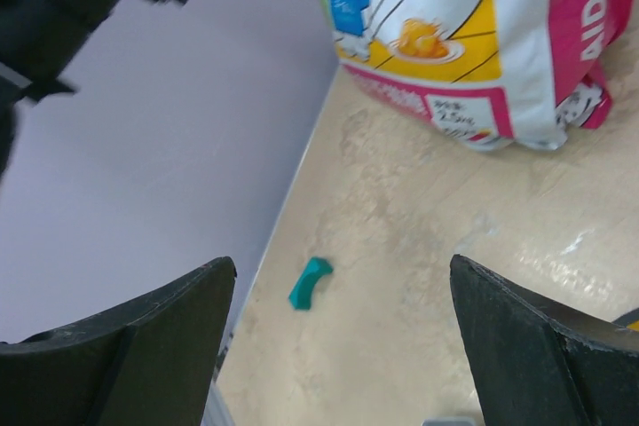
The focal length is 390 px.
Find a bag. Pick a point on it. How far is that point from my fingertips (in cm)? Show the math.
Where the fingertips would meet: pixel (337, 286), depth ~ 14.8 cm
Bag: pixel (483, 66), depth ~ 26.3 cm
Ahead = object depth - fingertip depth = 26.3 - 14.8 = 11.5 cm
Right of the fingertips ~ 9.8 cm
Down from the fingertips ~ -13.1 cm
Total distance = sqrt(ahead**2 + right**2 + down**2) = sqrt(11.5**2 + 9.8**2 + (-13.1)**2) = 20.0 cm
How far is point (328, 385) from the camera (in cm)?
48.1
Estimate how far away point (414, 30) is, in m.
0.271
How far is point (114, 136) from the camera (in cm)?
53.3
